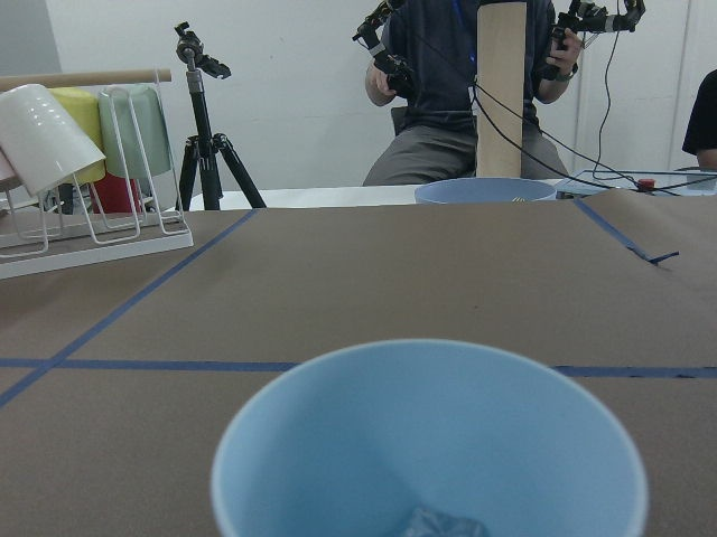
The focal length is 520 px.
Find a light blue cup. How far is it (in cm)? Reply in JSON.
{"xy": [374, 431], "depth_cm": 14.9}
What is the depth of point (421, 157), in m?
1.429
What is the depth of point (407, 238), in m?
0.523
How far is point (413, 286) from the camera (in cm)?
40.0
